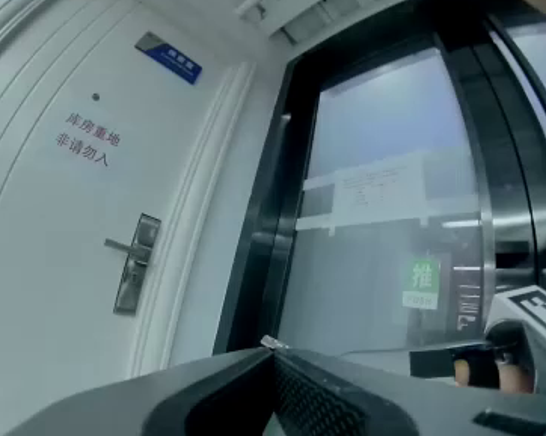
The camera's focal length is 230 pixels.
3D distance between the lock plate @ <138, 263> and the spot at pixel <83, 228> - 20.3 cm.
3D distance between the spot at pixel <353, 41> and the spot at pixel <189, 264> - 171.6 cm.
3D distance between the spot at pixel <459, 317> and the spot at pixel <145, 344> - 94.4 cm.
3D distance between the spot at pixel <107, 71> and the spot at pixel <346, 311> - 120.1 cm.
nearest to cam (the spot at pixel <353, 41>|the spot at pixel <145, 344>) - The spot at pixel <145, 344>.
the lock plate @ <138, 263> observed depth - 66.6 cm.
